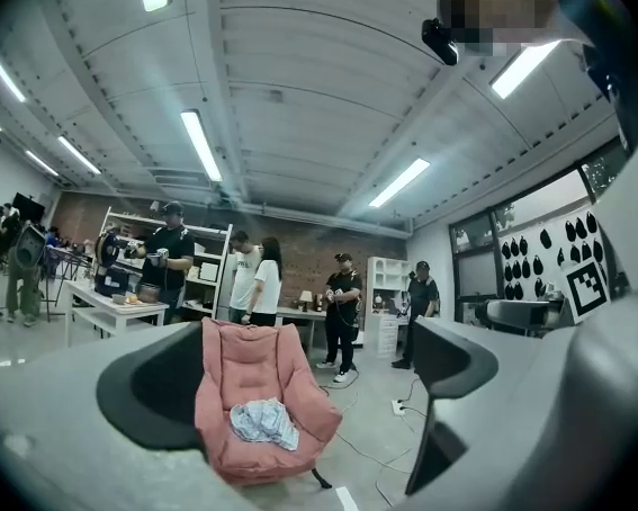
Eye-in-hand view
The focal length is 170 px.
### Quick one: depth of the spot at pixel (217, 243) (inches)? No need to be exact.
116 inches.

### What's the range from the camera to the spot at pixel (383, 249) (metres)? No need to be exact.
3.89 metres.

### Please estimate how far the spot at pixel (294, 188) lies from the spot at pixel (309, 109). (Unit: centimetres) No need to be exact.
161 centimetres.

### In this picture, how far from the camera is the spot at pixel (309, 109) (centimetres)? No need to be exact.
141 centimetres.

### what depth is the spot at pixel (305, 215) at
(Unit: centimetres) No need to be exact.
323 centimetres.

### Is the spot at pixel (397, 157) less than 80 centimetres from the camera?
No.

